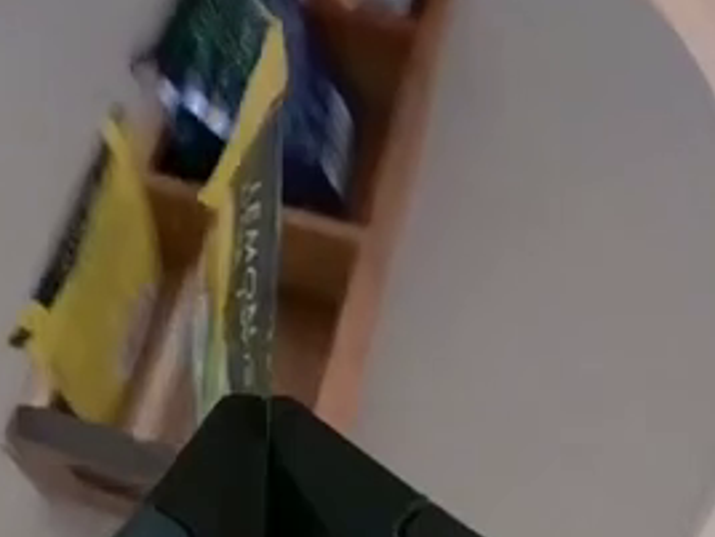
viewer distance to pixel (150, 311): 0.252 meters.
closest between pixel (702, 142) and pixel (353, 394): Pixel (353, 394).
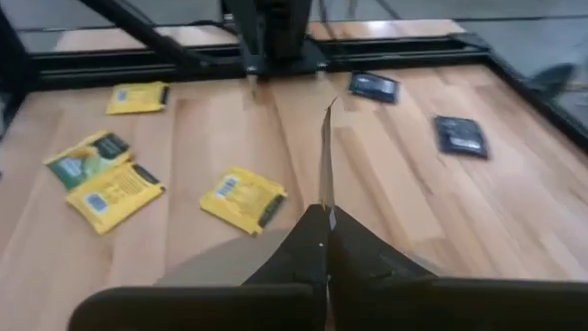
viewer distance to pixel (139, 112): 0.425 meters.
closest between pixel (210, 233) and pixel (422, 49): Pixel (210, 233).
